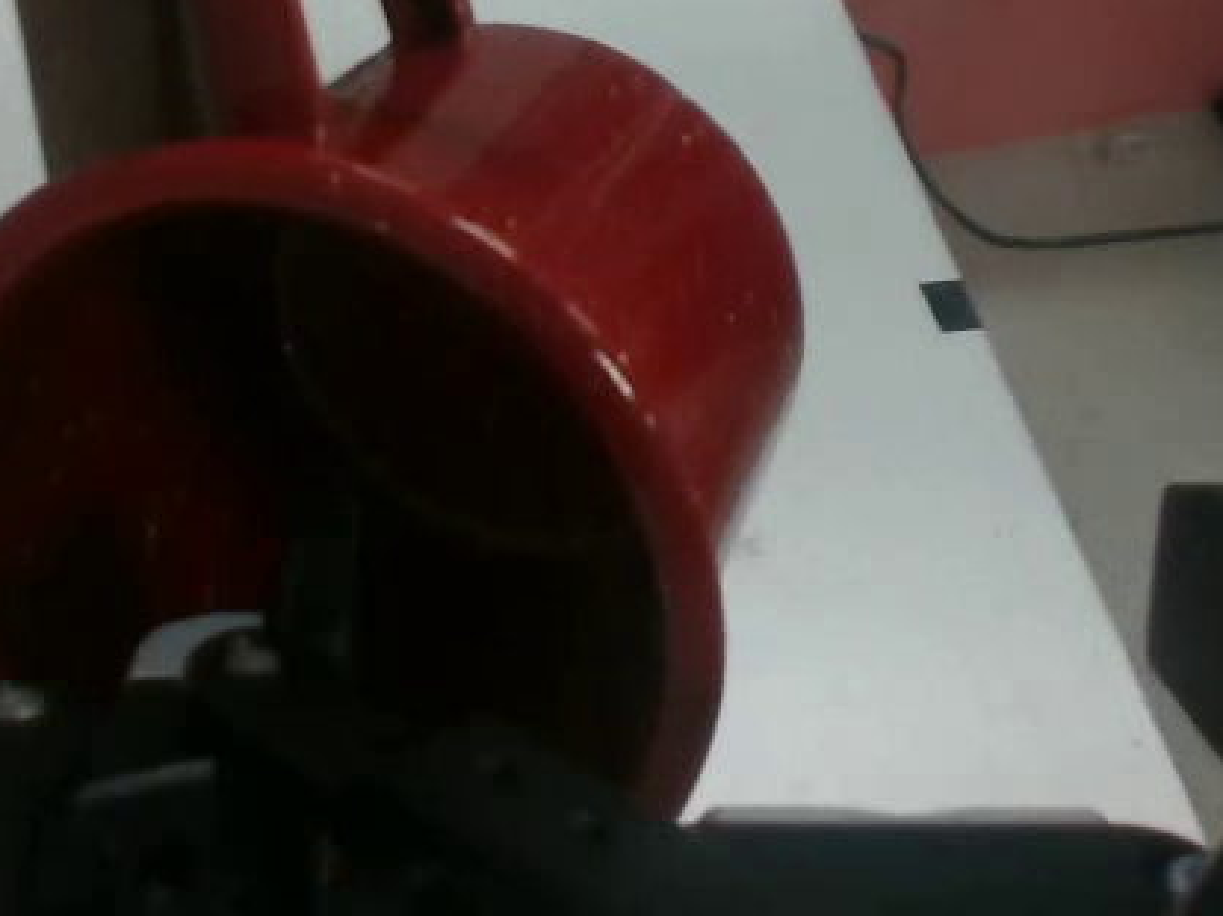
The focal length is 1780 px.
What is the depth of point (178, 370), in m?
0.256
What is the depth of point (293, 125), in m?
0.205
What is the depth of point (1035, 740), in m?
0.460
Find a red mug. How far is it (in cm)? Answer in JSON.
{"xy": [172, 382], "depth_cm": 25.5}
